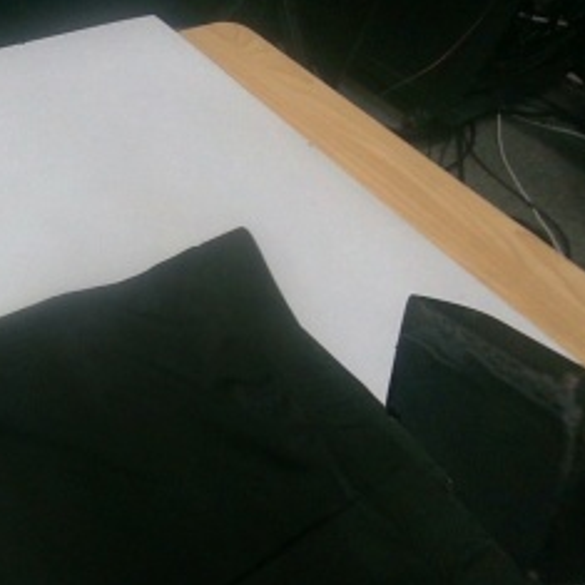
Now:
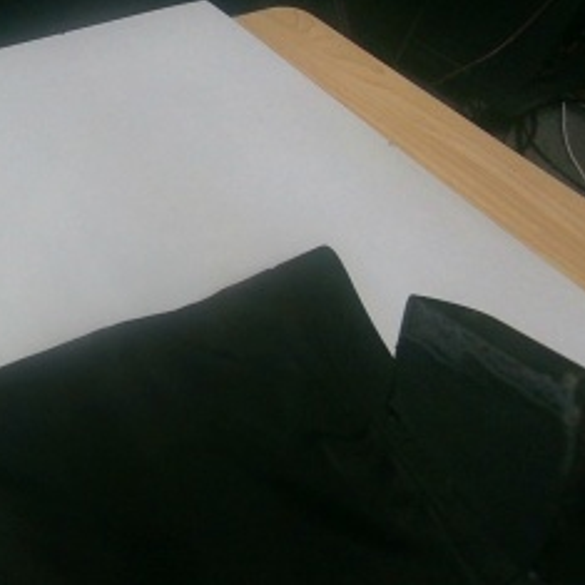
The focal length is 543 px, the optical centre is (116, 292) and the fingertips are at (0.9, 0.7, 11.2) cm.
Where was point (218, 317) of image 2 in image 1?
[154, 288]
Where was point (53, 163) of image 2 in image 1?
[12, 158]
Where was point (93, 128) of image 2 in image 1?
[48, 128]
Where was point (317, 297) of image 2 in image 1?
[235, 270]
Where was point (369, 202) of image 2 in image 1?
[287, 194]
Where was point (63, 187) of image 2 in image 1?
[20, 180]
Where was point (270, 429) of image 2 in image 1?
[193, 377]
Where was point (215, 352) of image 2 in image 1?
[149, 315]
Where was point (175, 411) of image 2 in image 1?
[117, 364]
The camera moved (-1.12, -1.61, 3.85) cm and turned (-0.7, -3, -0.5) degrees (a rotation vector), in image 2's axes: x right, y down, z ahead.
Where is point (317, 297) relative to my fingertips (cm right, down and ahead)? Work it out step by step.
Match in image 1: (235, 270)
Lens distortion: small
With the camera's turn undone = (235, 270) rotated by (0.7, 3, 0.5) degrees = (265, 264)
Parallax in x = 265 − 317 = -52 px
Pixels from centre = 265 − 116 = 149 px
Depth = (focal length × move right − pixels from centre × move ahead) ÷ parallax = (543 × (-1.12) − 149 × 3.85) ÷ (-52) = (-608.16 − 573.65) ÷ (-52) = -1181.81 ÷ (-52) = 22.7 cm
Right of the camera = (x − centre x) × depth ÷ focal length = (317 − 116) × 22.7 ÷ 543 = 8.4 cm
Down from the camera = (y − centre y) × depth ÷ focal length = (297 − 292) × 22.7 ÷ 543 = 0.2 cm
Offset = (right, down, depth) − fingertips = (8.4, 0.2, 22.7) − (0.9, 0.7, 11.2) = (7.5, -0.5, 11.5) cm
Would the fingertips close on that exact spot? no
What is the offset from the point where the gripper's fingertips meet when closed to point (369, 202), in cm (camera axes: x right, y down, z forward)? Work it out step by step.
Match in image 1: (287, 194)
Lens distortion: small
With the camera's turn undone = (287, 194) rotated by (0.7, 3, 0.5) degrees = (320, 187)
Parallax in x = 320 − 369 = -49 px
Pixels from centre = 320 − 116 = 204 px
Depth = (focal length × move right − pixels from centre × move ahead) ÷ parallax = (543 × (-1.12) − 204 × 3.85) ÷ (-49) = (-608.16 − 785.4) ÷ (-49) = -1393.56 ÷ (-49) = 28.4 cm
Right of the camera = (x − centre x) × depth ÷ focal length = (369 − 116) × 28.4 ÷ 543 = 13.2 cm
Down from the camera = (y − centre y) × depth ÷ focal length = (202 − 292) × 28.4 ÷ 543 = -4.7 cm
Offset = (right, down, depth) − fingertips = (13.2, -4.7, 28.4) − (0.9, 0.7, 11.2) = (12.3, -5.4, 17.2) cm
Would the fingertips close on that exact spot? no
